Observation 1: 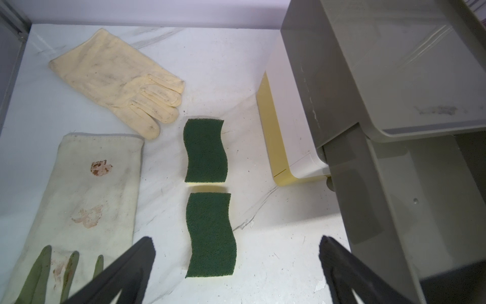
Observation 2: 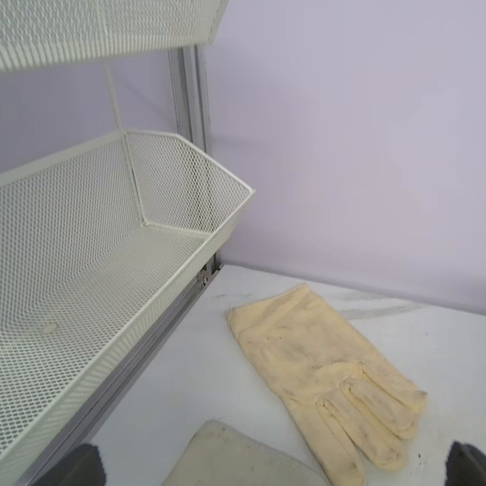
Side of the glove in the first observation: left.
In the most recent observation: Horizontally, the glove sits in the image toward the right.
